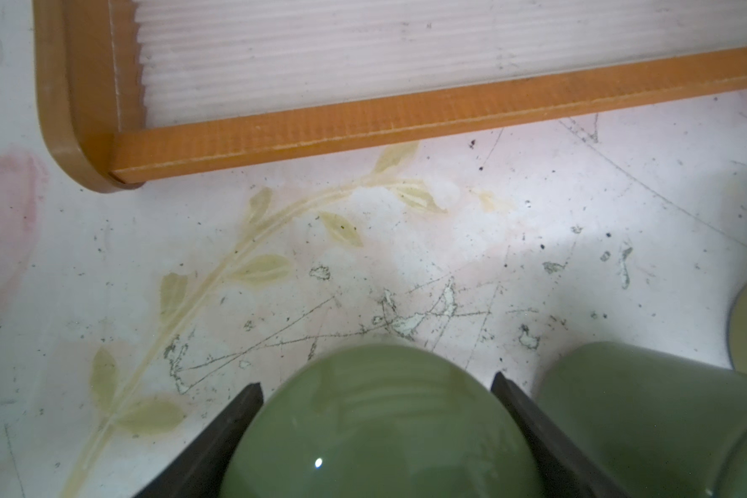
Query: What is the fingertip distance to the sage green canister at x=679, y=425? Reply in plain English.
Result: Distance from the fingertips to the sage green canister at x=679, y=425: 0.095 metres.
